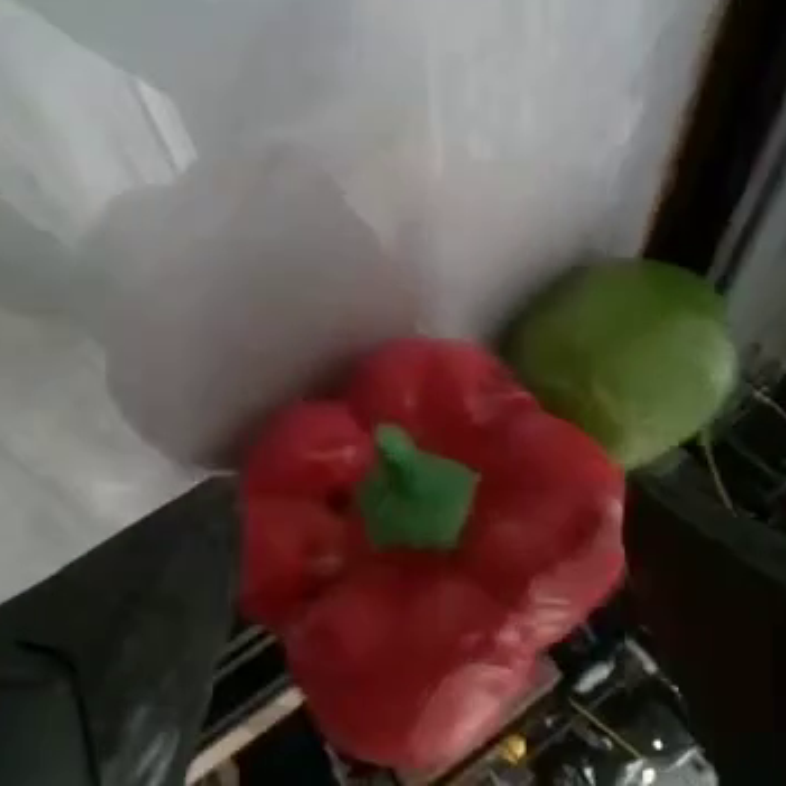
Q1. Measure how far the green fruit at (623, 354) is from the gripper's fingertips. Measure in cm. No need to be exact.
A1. 7 cm

